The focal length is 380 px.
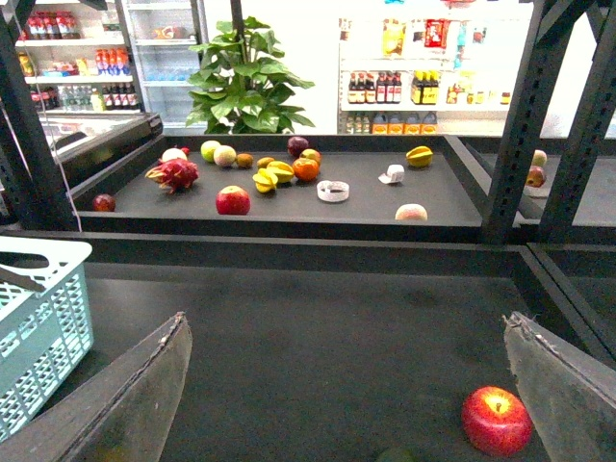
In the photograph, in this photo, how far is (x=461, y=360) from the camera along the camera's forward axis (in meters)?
0.62

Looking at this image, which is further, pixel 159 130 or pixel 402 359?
pixel 159 130

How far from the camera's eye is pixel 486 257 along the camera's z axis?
781mm

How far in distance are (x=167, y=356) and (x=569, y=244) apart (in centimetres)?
92.3

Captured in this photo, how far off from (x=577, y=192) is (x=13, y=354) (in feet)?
3.20

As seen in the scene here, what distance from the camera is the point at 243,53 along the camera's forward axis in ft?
6.91

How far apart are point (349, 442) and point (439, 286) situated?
386 mm

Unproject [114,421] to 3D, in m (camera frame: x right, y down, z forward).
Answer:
(-0.035, 0.033, 0.068)

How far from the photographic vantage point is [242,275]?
2.706 ft

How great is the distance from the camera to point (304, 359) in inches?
24.86

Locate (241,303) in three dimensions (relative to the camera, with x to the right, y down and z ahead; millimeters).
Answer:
(-131, 133, 750)

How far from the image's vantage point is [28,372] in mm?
519

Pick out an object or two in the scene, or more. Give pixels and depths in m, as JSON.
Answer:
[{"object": "red apple", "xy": [496, 421], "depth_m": 0.473}]

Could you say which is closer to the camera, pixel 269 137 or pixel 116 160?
pixel 116 160

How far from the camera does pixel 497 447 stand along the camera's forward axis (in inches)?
18.44

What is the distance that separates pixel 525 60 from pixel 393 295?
0.48 metres

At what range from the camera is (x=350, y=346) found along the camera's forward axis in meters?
0.65

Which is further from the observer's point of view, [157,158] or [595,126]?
[157,158]
